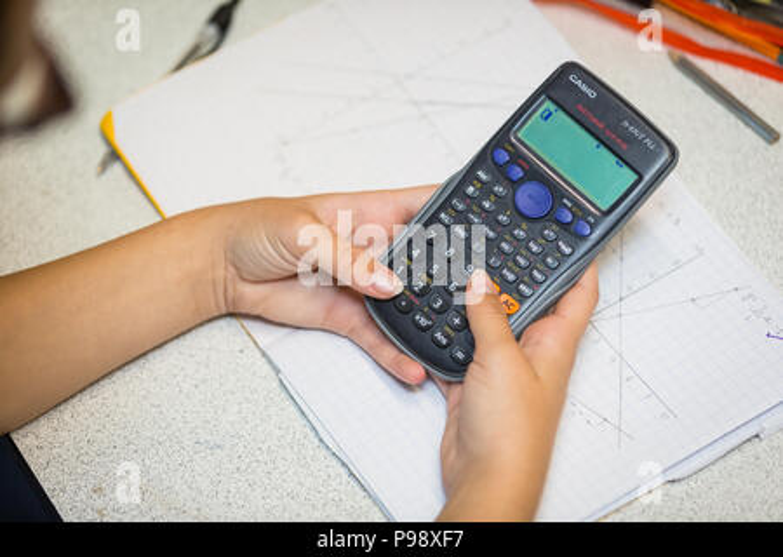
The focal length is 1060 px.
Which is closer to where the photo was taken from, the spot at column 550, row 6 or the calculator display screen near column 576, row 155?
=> calculator display screen near column 576, row 155
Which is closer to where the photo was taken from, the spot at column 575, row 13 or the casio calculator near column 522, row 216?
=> casio calculator near column 522, row 216
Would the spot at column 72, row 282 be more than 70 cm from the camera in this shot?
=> no
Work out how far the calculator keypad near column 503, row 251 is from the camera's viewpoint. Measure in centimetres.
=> 51.5
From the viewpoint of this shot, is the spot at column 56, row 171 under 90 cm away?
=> yes
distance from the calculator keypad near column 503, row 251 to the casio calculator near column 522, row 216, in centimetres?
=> 2.0
